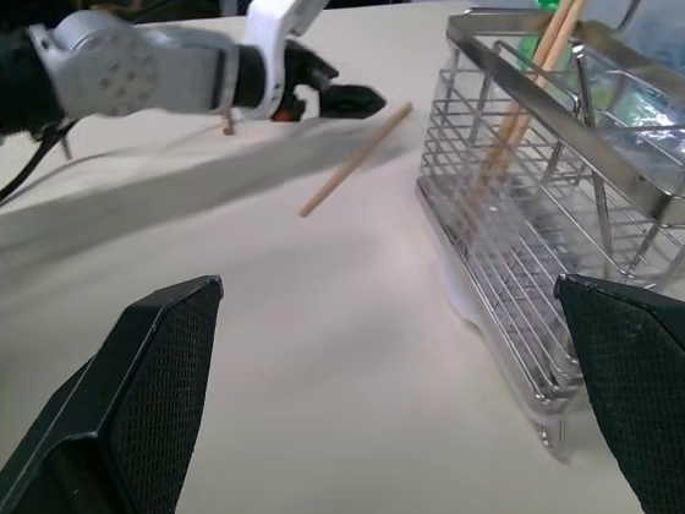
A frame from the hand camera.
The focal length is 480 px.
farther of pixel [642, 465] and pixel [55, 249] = pixel [55, 249]
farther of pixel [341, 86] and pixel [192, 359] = pixel [341, 86]
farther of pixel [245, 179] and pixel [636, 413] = pixel [245, 179]
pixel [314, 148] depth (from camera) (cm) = 45
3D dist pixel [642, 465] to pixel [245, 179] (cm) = 37
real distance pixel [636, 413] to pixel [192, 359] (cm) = 7
